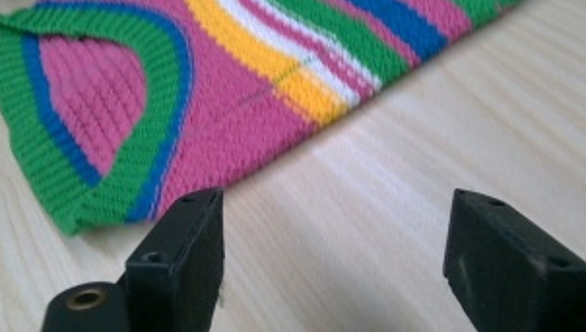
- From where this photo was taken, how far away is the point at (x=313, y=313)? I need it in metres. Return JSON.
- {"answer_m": 0.13}
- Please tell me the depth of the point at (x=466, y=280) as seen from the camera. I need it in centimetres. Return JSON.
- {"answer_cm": 9}
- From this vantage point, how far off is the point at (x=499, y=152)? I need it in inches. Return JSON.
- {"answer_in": 6}
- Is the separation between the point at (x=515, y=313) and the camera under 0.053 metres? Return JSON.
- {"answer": false}
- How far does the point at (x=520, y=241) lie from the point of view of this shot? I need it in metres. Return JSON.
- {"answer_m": 0.07}
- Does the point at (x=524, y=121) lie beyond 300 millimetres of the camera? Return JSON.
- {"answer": false}
